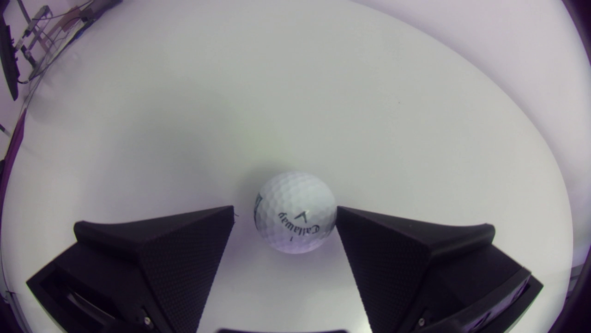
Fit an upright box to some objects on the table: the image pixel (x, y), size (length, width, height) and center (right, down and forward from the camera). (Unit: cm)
white golf ball: [295, 212]; [4.2, 4.1, 3.0]; [0.0, 2.7, 11.6] cm

